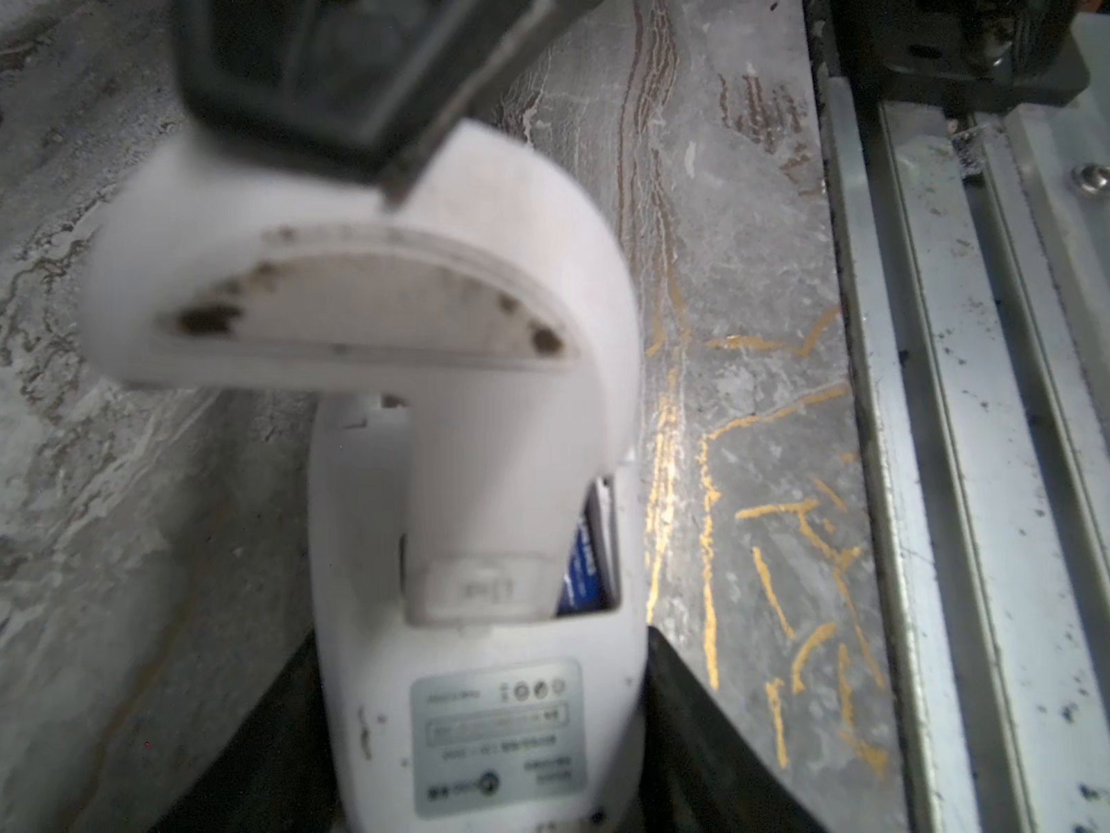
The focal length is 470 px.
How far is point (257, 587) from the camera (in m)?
0.104
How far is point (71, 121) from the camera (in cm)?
15.2
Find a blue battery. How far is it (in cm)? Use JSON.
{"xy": [581, 597], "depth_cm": 7.8}
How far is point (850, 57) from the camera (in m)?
0.161
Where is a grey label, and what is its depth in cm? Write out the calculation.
Position in the image: (497, 724)
Endpoints: (414, 749), (583, 727)
Apparent size = √((583 - 414)² + (749 - 727)²) = 170 px
Real size ≈ 2.7 cm
Distance = focal length × real size / apparent size = 470 × 2.7 / 170 = 7.5 cm
